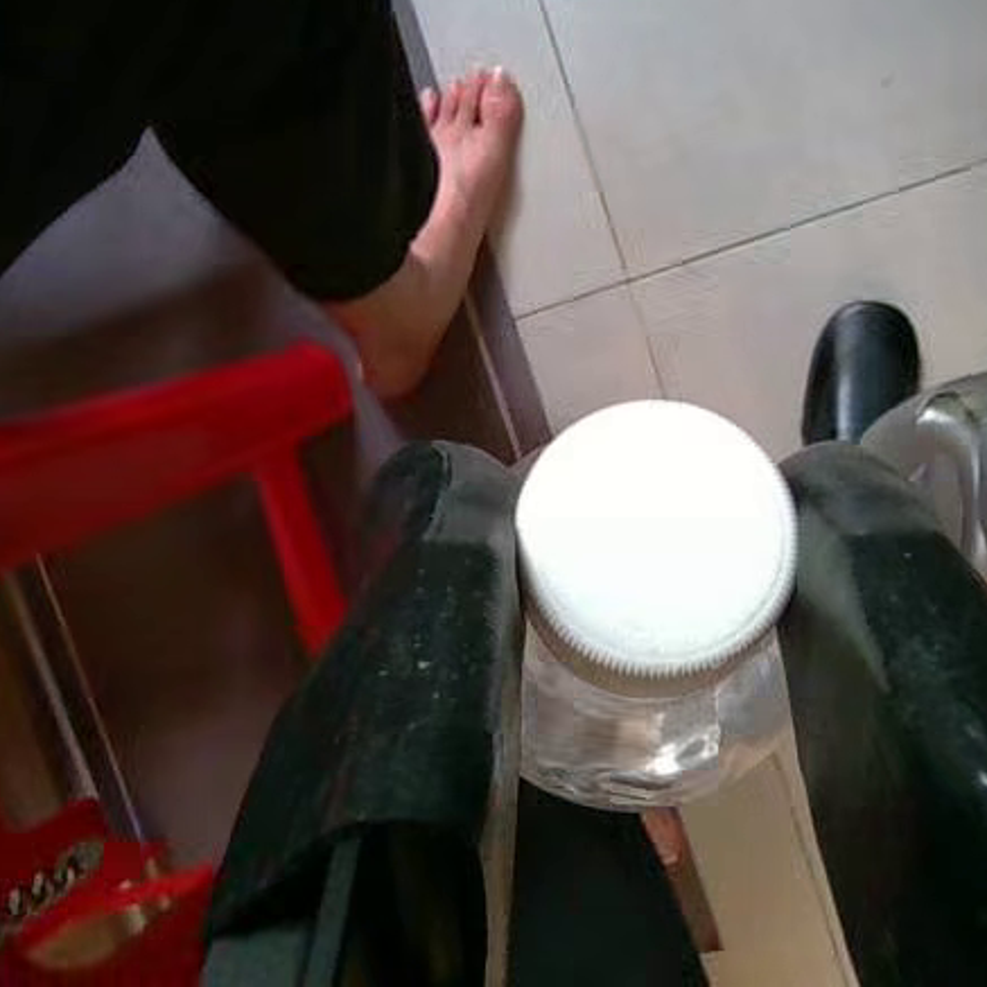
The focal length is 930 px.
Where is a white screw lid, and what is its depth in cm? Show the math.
Location: (656, 513)
Edge pixels: (654, 403), (654, 678)
Size in the image = 678 - 403 = 275 px
Actual size: about 2.7 cm
Depth = focal length * actual size / size in the image = 930 * 2.7 / 275 = 9.1 cm
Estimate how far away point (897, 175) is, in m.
0.64
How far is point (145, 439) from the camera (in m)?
0.50
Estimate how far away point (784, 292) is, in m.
0.66
